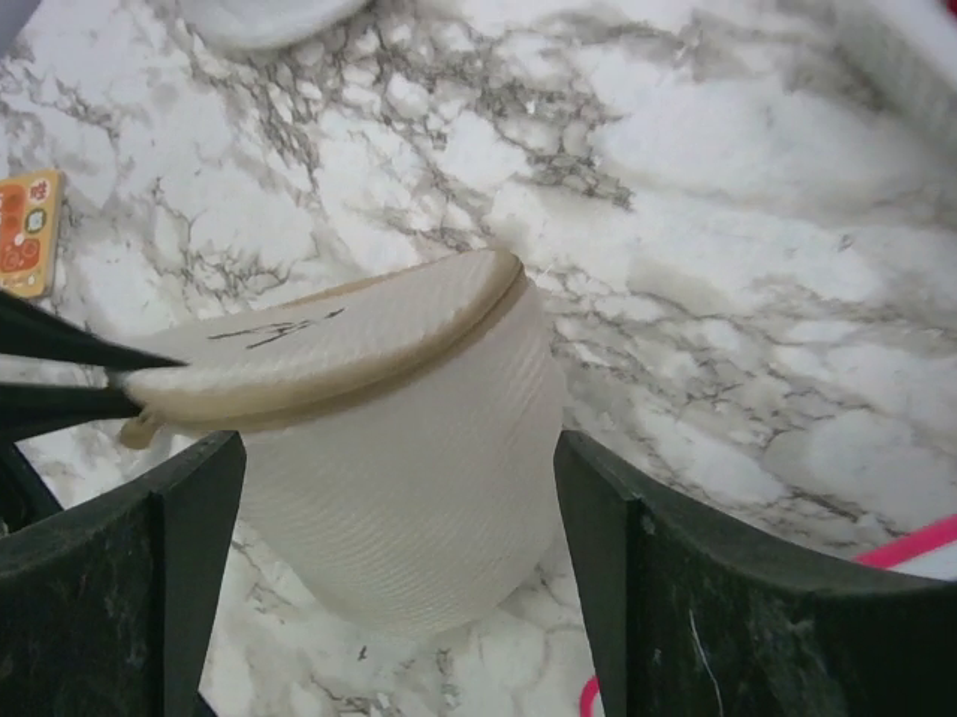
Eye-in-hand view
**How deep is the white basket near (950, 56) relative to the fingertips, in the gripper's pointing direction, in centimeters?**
Estimated 13.7 centimeters.

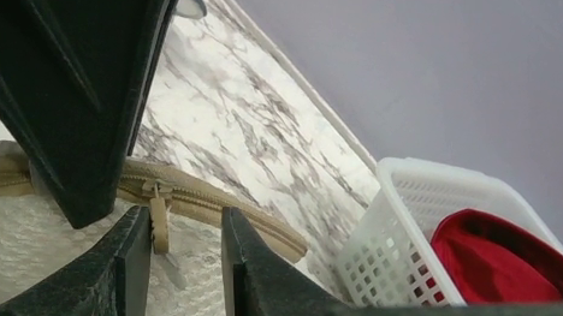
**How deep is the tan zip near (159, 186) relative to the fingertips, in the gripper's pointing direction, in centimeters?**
Estimated 1.5 centimeters.

